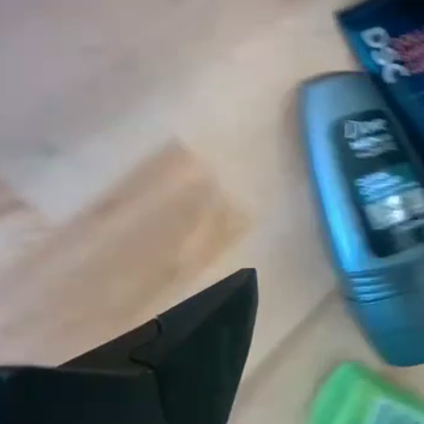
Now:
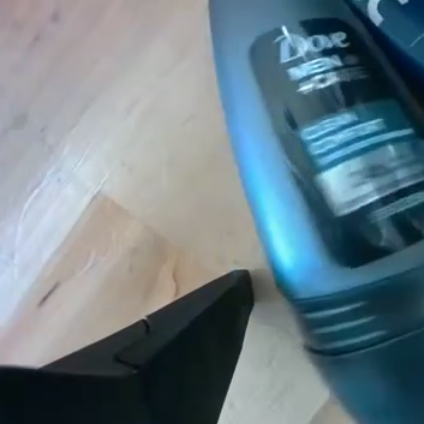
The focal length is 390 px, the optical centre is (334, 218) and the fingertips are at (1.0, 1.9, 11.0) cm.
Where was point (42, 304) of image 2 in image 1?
[98, 215]
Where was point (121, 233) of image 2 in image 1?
[184, 173]
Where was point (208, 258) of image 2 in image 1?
[252, 211]
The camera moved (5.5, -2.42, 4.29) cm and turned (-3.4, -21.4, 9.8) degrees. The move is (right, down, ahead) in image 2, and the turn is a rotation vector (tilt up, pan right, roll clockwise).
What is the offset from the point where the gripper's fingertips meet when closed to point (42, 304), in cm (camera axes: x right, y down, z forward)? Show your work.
Match in image 1: (98, 215)
Lens distortion: small
Without the rotation = (98, 215) rotated by (3.4, 21.4, -9.8) degrees = (267, 217)
Shift in x = 267 - 42 = 225 px
Pixels from centre = 267 - 334 = -67 px
Depth = (focal length * move right - pixels from centre * move ahead) / shift = (390 * 5.5 - (-67) * 4.29) / 225 = (2145 - (-287.43)) / 225 = 2432.43 / 225 = 10.8 cm
Right of the camera = (x - centre x) * depth / focal length = (42 - 334) * 10.8 / 390 = -8.1 cm
Down from the camera = (y - centre y) * depth / focal length = (304 - 218) * 10.8 / 390 = 2.4 cm
Offset = (right, down, depth) - fingertips = (-8.1, 2.4, 10.8) - (1.0, 1.9, 11.0) = (-9.1, 0.5, -0.2) cm
Is that point where the fingertips would close? no
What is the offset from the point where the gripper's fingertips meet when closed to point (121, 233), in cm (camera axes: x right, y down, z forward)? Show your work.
Match in image 1: (184, 173)
Lens distortion: small
Without the rotation = (184, 173) rotated by (3.4, 21.4, -9.8) degrees = (328, 166)
Shift in x = 328 - 121 = 207 px
Pixels from centre = 328 - 334 = -6 px
Depth = (focal length * move right - pixels from centre * move ahead) / shift = (390 * 5.5 - (-6) * 4.29) / 207 = (2145 - (-25.74)) / 207 = 2170.74 / 207 = 10.5 cm
Right of the camera = (x - centre x) * depth / focal length = (121 - 334) * 10.5 / 390 = -5.7 cm
Down from the camera = (y - centre y) * depth / focal length = (233 - 218) * 10.5 / 390 = 0.4 cm
Offset = (right, down, depth) - fingertips = (-5.7, 0.4, 10.5) - (1.0, 1.9, 11.0) = (-6.7, -1.5, -0.5) cm
Is that point where the fingertips would close? no
